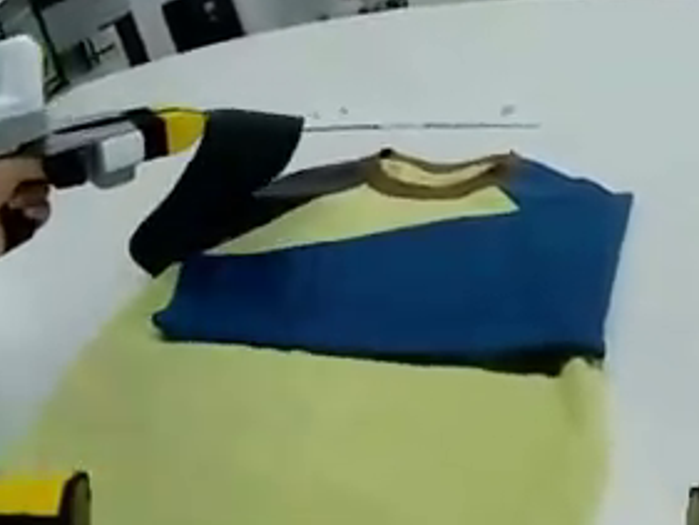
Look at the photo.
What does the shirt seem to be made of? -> Soft knit fabric
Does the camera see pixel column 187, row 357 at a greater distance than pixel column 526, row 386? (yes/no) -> yes
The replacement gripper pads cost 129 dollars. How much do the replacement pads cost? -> 129 dollars
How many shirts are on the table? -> There is one shirt on the table.
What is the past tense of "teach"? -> The past tense of "teach" is "taught".
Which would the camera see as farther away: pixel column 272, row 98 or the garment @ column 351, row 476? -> It would be pixel column 272, row 98.
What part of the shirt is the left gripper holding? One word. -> Sleeve
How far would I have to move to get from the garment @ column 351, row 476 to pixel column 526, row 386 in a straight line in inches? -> 3.7 inches or so.
